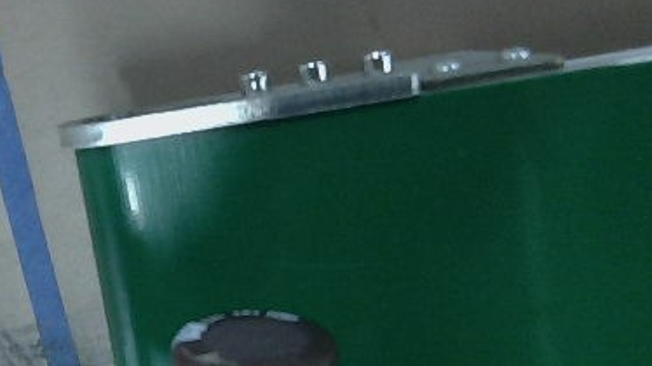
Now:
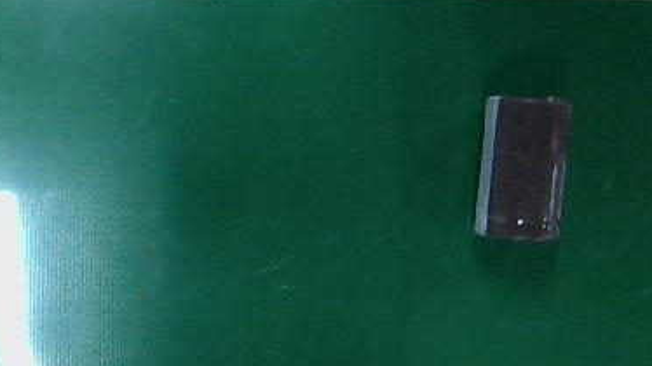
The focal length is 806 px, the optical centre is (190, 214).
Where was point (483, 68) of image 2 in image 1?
out of view
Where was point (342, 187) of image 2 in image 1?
out of view
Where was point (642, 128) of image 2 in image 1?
out of view
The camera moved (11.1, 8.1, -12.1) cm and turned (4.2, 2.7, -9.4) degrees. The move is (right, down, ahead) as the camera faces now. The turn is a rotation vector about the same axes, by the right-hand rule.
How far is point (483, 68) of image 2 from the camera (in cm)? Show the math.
Match in image 1: out of view, so can't triangulate
Depth ≈ 32.2 cm
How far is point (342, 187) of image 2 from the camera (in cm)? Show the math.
Match in image 1: out of view, so can't triangulate
Depth ≈ 32.6 cm
